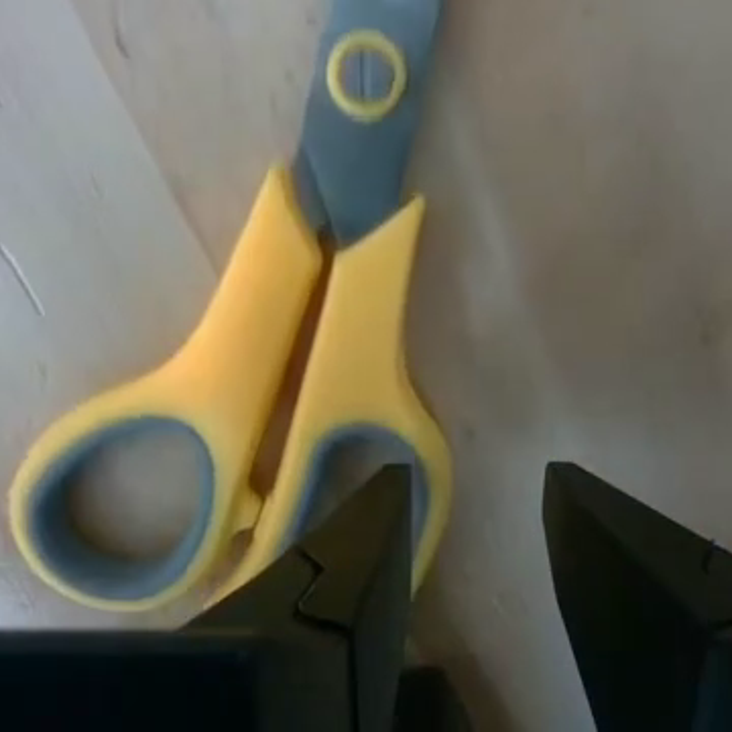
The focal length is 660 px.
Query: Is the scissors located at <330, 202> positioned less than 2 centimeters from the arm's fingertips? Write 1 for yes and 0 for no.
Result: 0
